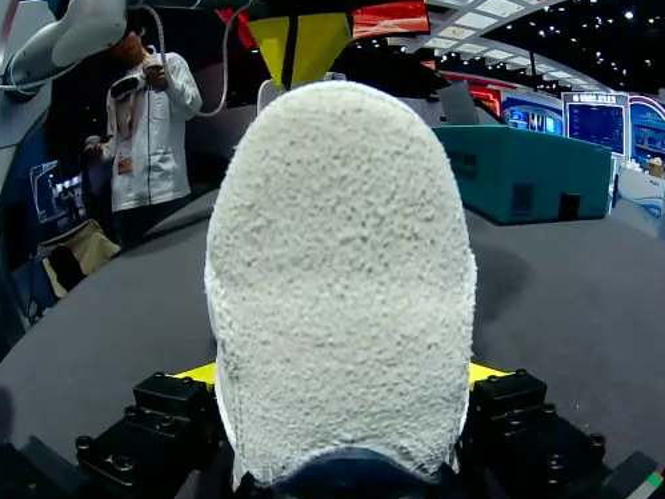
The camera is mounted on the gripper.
Q1. what's the gap in depth from the point at <327, 171> to the point at <555, 164>
(in centimetres) A rough figure will do. Say it as you would aloud.
A1. twenty-five centimetres

Q2. does the point at <513, 319> sit further than 30 centimetres away from the lens
Reply YES or NO.
A2. NO

Q3. What's the as-the-crow-flies distance from the point at <513, 319> to the point at <560, 251> in centimetres? A rough figure will do. Say it as you would aloud.
A3. eighteen centimetres

Q4. Tell me how far it is between the point at <312, 350> and the point at <456, 234>. (in centimetres) A rough figure will do. Say it as you would aloud.
A4. four centimetres

Q5. Camera distance of the point at <456, 234> in centimetres? A rough figure will do. Say it as you would aloud.
A5. six centimetres

Q6. Distance, the point at <561, 210> to the point at <555, 164> in centimetres? A rough figure will do. Say it as you would aloud.
A6. eight centimetres

Q7. Find the distance between the point at <561, 210> and the camera. (in centimetres) A rough figure will do. Say it as you would aloud.
A7. thirty-four centimetres

